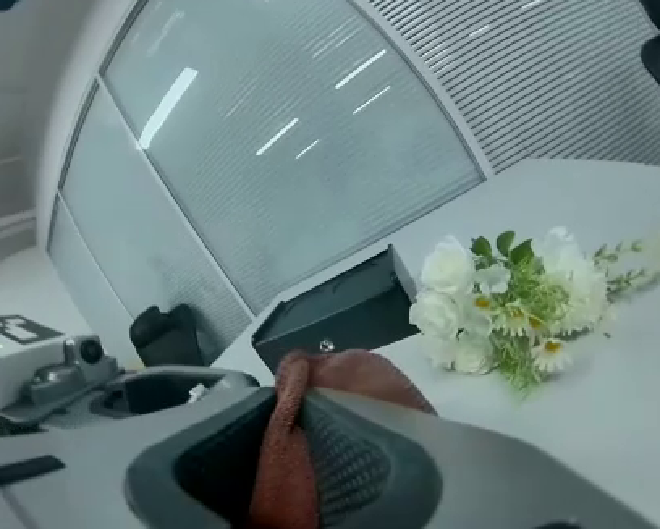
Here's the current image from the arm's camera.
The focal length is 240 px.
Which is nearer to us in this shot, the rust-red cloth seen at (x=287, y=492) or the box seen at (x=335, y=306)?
the rust-red cloth
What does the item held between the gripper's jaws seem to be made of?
It seems to be made of a soft, fuzzy fabric.
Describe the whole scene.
A gripper is holding a reddish-brown cloth above a white surface, with a dark box and a bunch of white flowers with green leaves nearby. Behind them are large framed glass panels with blinds and reflections of lights. On the left are a dark chair and part of some grey and white equipment.
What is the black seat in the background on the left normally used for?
It is a chair, normally used for sitting on.
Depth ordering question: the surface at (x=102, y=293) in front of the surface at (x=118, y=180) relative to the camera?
no
